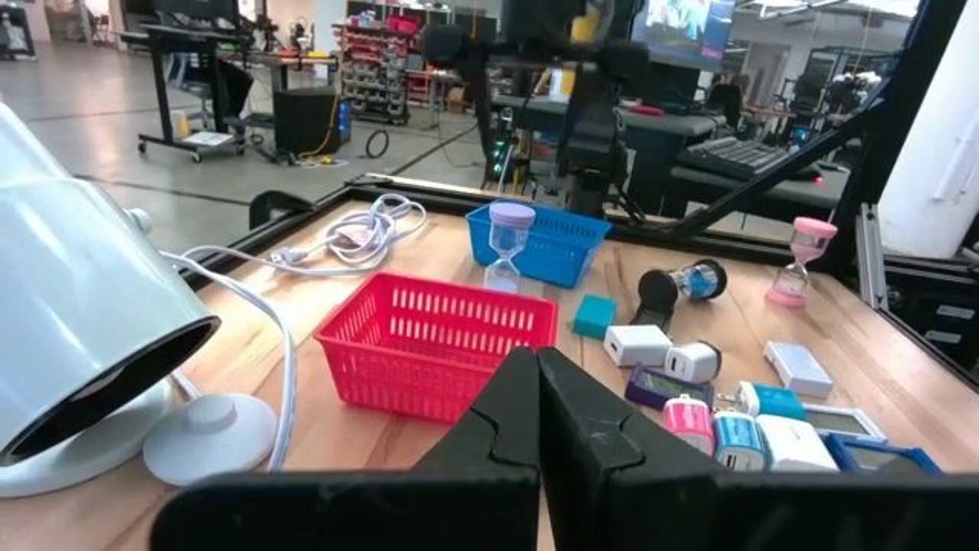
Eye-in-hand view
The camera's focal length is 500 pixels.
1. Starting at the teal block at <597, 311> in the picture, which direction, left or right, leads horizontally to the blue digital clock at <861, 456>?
right
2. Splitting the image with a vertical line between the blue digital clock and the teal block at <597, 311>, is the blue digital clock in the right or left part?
right
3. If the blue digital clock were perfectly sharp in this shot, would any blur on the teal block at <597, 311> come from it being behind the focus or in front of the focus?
behind the focus
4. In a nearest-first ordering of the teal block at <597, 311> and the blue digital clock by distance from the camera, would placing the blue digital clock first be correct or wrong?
correct
